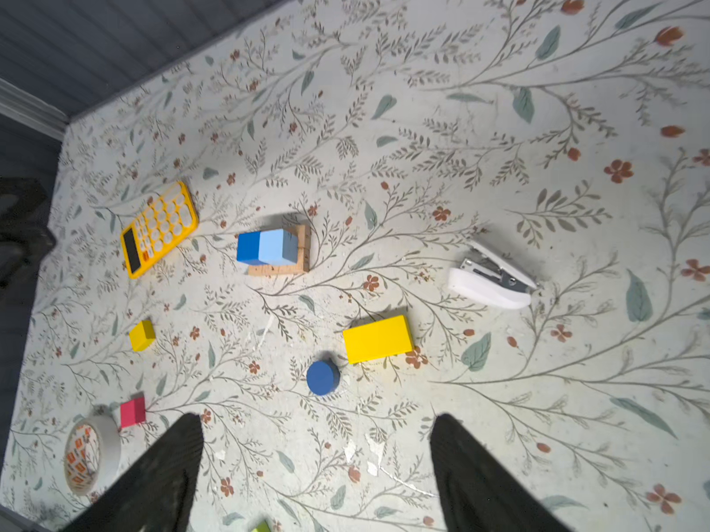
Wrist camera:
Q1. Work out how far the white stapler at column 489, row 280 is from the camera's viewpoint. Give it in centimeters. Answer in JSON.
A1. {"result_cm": 24.9}

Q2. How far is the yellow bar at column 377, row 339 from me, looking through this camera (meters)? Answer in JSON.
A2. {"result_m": 0.278}

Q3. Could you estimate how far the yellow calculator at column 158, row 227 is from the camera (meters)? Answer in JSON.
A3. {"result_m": 0.408}

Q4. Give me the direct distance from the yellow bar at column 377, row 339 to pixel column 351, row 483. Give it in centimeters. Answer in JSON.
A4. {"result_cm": 12.7}

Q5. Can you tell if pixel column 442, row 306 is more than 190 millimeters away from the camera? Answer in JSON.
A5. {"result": true}

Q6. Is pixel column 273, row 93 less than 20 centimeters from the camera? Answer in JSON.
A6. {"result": false}

